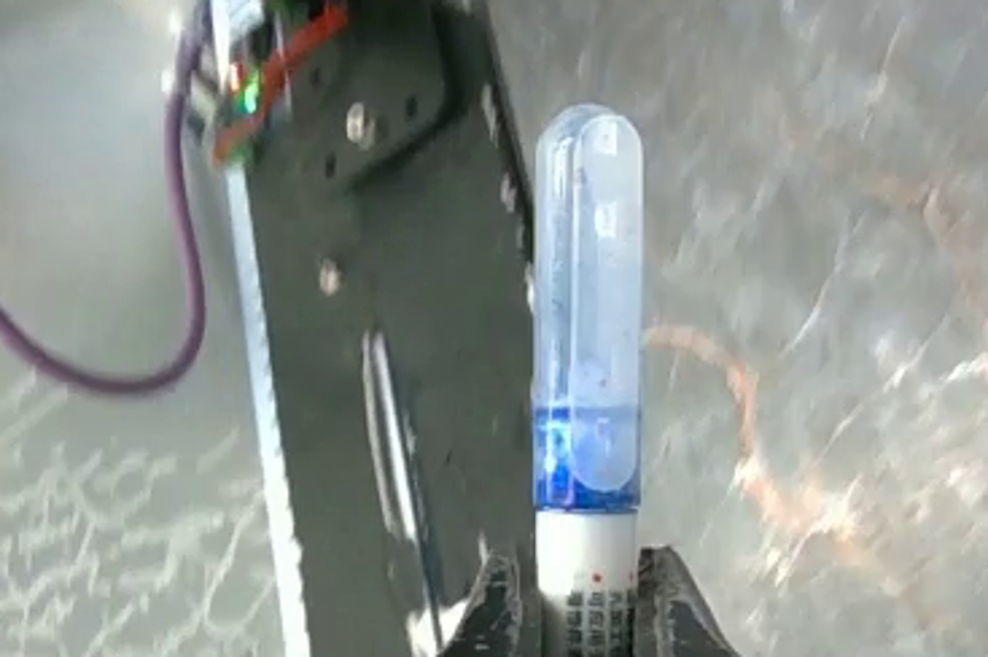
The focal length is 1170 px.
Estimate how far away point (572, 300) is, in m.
0.122
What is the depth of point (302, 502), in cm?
39.3
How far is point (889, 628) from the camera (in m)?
0.272
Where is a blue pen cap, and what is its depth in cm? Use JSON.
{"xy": [588, 146], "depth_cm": 11.9}
